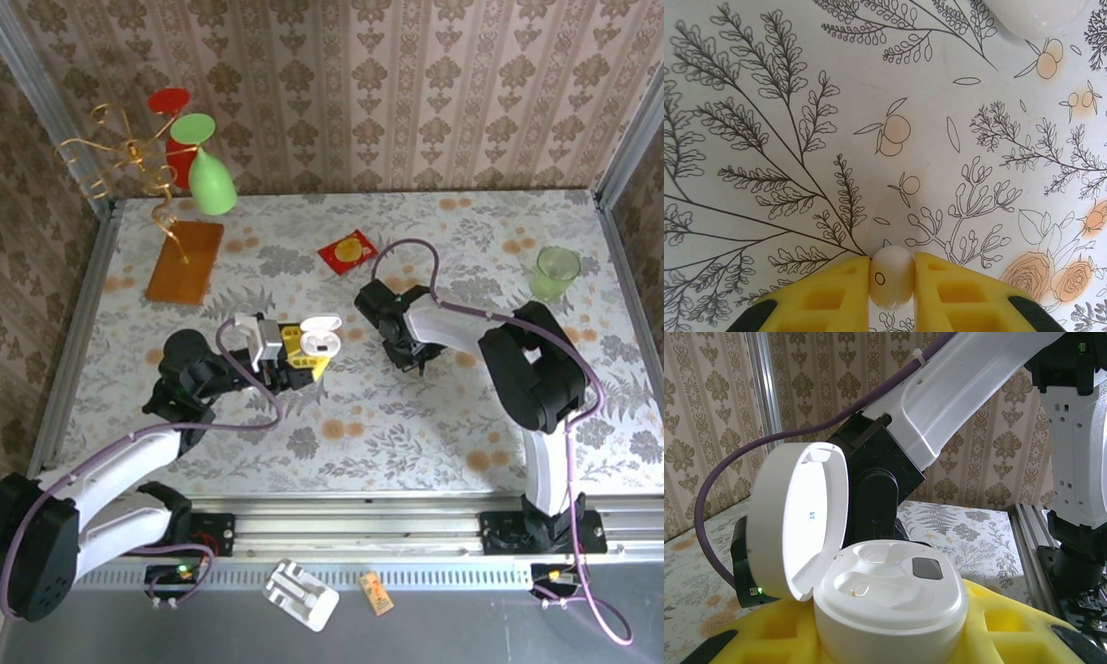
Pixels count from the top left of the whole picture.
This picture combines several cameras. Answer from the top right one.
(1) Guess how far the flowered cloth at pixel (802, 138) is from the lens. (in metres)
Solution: Around 0.076 metres.
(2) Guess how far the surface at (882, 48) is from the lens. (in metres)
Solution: Around 0.078 metres.
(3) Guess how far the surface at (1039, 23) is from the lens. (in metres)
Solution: Around 0.091 metres.
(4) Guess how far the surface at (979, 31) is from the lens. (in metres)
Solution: Around 0.088 metres.
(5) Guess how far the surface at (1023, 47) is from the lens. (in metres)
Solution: Around 0.097 metres.
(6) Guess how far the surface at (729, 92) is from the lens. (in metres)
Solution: Around 0.067 metres.
